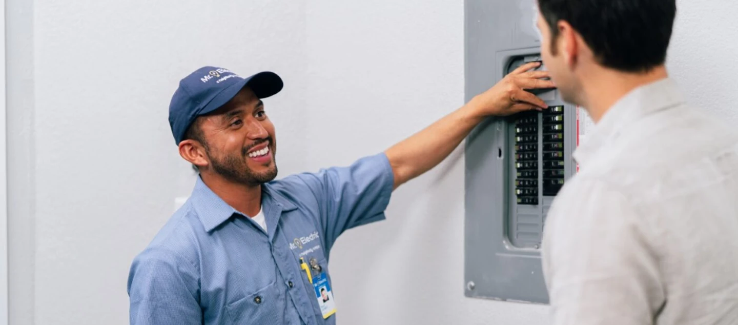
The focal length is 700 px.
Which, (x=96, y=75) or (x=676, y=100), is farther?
(x=96, y=75)

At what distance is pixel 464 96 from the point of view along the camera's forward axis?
1526mm

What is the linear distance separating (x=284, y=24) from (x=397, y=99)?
388 mm

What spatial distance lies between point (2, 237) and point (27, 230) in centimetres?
5

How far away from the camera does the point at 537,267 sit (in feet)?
4.66

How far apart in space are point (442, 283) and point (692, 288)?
874mm

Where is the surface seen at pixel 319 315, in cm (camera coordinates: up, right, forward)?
(-31, -10, 143)

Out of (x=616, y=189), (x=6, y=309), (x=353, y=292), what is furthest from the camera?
(x=353, y=292)

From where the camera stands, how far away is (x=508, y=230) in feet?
4.82

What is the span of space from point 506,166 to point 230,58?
73cm

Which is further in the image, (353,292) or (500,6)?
(353,292)

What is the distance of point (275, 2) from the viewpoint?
181 centimetres

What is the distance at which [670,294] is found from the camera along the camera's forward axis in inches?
29.7

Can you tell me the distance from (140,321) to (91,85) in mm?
535

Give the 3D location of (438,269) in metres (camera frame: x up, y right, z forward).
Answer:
(-0.24, 0.16, 1.60)

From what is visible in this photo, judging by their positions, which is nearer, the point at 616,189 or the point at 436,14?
the point at 616,189

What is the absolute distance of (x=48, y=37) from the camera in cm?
145

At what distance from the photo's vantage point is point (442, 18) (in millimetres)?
1566

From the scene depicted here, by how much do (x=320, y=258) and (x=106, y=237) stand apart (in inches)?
18.4

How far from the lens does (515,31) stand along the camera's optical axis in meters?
1.42

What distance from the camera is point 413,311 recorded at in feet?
5.41

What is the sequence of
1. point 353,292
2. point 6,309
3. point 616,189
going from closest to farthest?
point 616,189 < point 6,309 < point 353,292

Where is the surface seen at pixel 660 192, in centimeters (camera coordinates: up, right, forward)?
(-3, 31, 74)
